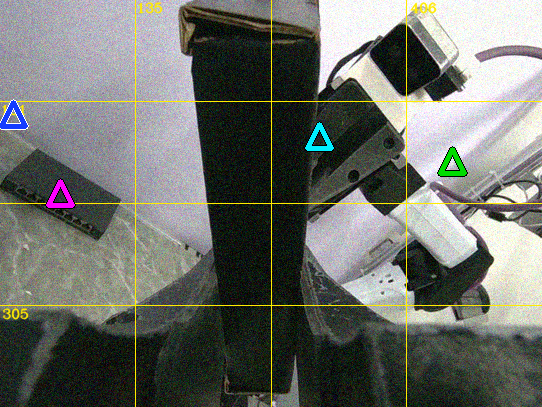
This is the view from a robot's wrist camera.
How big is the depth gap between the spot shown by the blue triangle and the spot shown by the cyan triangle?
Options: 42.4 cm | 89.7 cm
42.4 cm
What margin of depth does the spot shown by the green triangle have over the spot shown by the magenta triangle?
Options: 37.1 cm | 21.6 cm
21.6 cm
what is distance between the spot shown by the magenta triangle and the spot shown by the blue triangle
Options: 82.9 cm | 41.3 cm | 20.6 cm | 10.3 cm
20.6 cm
